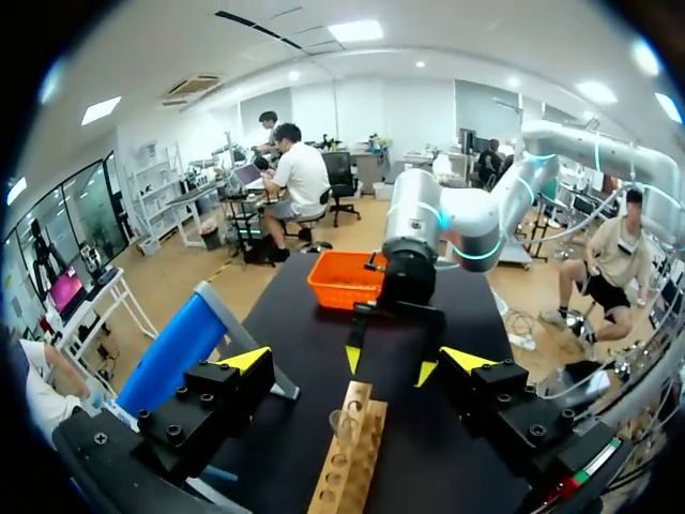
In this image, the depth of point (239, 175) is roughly six feet.
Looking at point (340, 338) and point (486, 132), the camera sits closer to point (340, 338).
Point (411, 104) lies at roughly twelve feet from the camera.
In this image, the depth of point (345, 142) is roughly fifteen feet.
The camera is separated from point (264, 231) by eight feet.
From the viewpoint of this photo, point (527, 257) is six feet away.
